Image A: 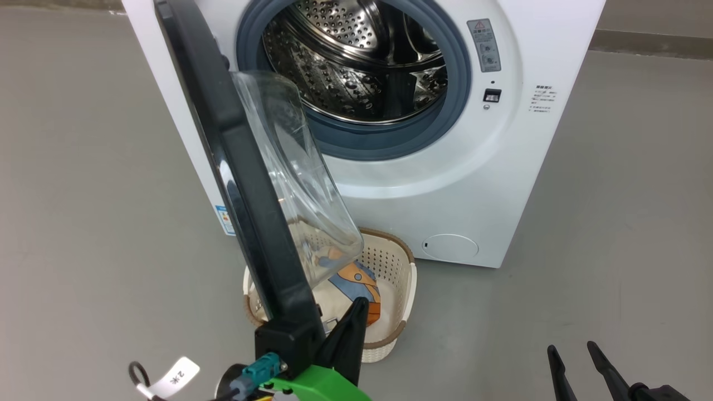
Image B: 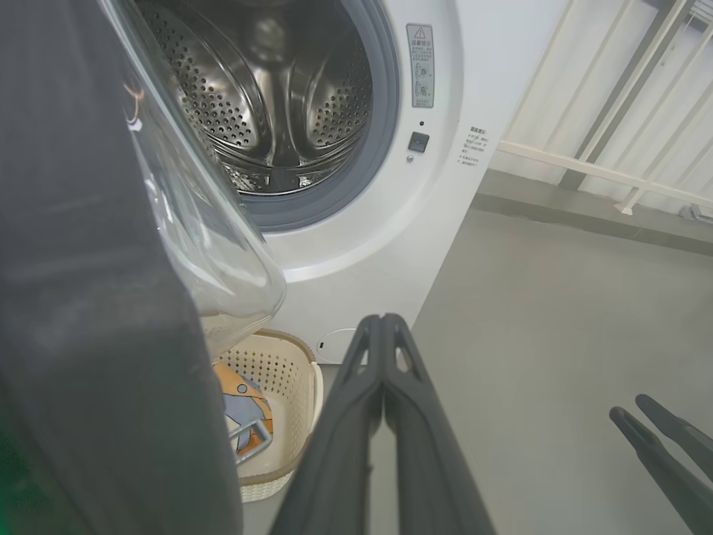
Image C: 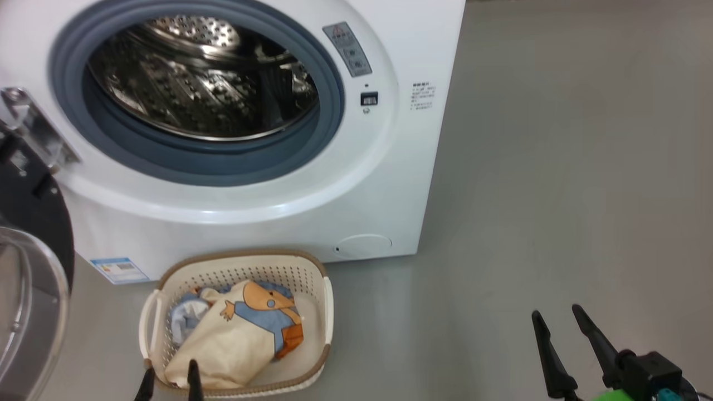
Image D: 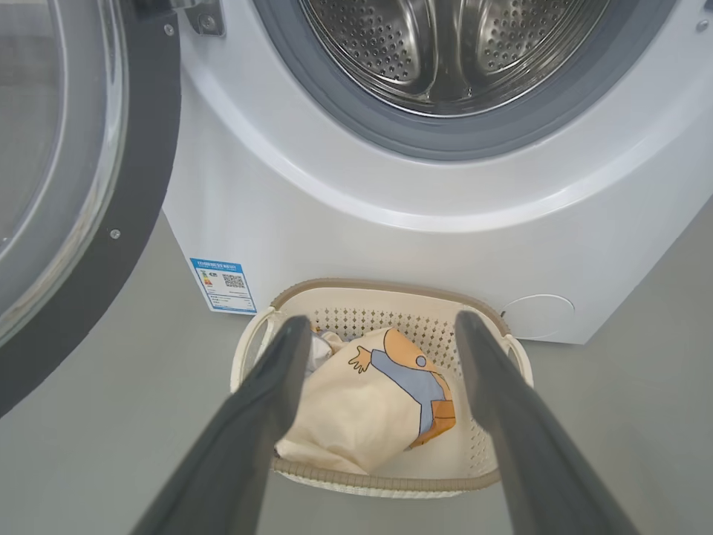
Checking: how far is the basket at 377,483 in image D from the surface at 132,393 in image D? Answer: Roughly 34.7 centimeters.
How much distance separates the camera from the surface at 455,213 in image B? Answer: Roughly 46.3 centimeters.
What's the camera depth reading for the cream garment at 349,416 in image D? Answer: Roughly 36.9 centimeters.
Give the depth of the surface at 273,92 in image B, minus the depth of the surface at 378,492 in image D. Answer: 32.3 centimeters.
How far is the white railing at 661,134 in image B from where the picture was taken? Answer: Roughly 128.2 centimeters.
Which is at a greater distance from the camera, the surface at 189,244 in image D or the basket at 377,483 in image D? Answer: The surface at 189,244 in image D.
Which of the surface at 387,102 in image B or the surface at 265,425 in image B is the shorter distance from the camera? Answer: The surface at 387,102 in image B.
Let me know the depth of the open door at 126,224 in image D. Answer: Roughly 26.7 centimeters.
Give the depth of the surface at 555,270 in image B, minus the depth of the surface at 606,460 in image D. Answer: 70.9 centimeters.
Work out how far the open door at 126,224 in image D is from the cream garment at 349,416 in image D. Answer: Roughly 25.6 centimeters.
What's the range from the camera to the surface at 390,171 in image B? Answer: Roughly 43.5 centimeters.
